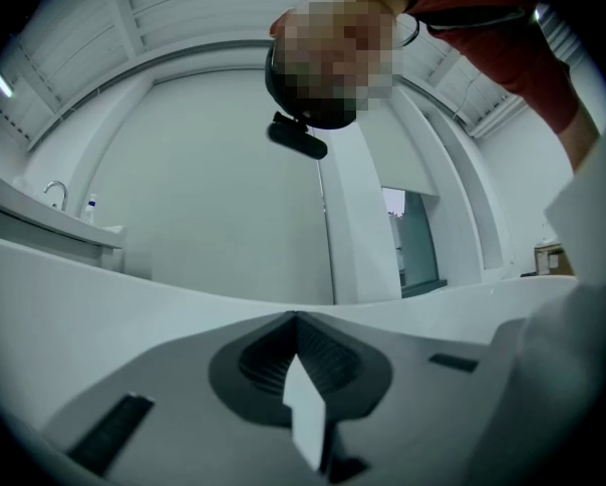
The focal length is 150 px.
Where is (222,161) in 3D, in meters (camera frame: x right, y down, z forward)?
(-0.411, -0.417, 0.658)

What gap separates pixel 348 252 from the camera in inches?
21.27

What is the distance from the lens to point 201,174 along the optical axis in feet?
2.029

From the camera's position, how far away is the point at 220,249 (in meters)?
0.572

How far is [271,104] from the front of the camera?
82.9cm

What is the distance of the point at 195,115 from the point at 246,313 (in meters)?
1.222

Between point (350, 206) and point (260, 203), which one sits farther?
point (260, 203)

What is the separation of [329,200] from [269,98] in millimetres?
957

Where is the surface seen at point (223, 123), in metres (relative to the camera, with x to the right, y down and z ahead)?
(-0.489, -0.739, 0.714)

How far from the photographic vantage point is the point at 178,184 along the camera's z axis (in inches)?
22.89

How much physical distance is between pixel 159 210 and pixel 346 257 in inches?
33.84

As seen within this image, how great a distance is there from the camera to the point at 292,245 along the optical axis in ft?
2.113

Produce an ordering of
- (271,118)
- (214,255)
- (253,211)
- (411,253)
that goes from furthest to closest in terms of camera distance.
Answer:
(411,253) > (271,118) > (253,211) > (214,255)

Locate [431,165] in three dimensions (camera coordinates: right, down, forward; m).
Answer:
(1.100, -0.652, 0.973)

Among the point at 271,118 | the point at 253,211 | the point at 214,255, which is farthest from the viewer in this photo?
the point at 271,118

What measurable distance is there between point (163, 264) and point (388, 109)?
7.252 feet

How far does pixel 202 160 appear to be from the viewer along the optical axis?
0.635 meters

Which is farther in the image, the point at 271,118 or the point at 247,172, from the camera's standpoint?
the point at 271,118

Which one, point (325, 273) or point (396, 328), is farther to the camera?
point (325, 273)

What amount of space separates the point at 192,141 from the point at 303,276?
3.163 ft

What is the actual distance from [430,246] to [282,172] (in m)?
1.289

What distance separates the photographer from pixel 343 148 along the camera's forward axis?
0.619 metres

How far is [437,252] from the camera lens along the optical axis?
3.298 feet
